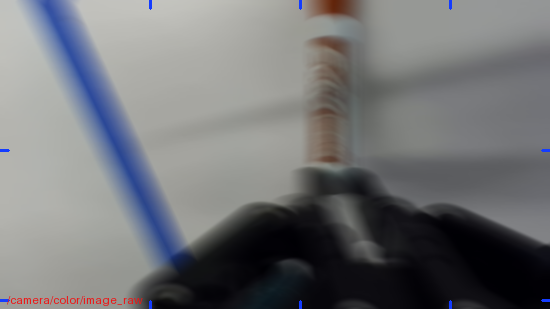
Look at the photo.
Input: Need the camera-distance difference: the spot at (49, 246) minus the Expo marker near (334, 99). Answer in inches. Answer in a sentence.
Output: The difference in camera distance, the spot at (49, 246) minus the Expo marker near (334, 99), is 5.3 inches.
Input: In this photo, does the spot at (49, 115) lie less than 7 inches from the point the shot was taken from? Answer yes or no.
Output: no
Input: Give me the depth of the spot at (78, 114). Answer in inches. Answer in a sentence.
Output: The distance between the lens and the spot at (78, 114) is 9.1 inches.
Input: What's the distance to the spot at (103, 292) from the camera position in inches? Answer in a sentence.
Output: Looking through the camera, the spot at (103, 292) is about 12.5 inches away.
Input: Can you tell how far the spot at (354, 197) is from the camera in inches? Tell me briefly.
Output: The camera depth at the spot at (354, 197) is 6.2 inches.
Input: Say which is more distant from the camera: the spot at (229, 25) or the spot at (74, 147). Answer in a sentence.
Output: Of the spot at (229, 25) and the spot at (74, 147), the one farther from the camera is the spot at (74, 147).
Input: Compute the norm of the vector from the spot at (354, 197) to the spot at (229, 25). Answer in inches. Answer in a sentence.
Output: As the crow flies, the spot at (354, 197) to the spot at (229, 25) is 4.8 inches.
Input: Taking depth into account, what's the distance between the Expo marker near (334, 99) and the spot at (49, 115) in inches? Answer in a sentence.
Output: In the real scene, the Expo marker near (334, 99) and the spot at (49, 115) are separated by 8.4 inches, point to point.
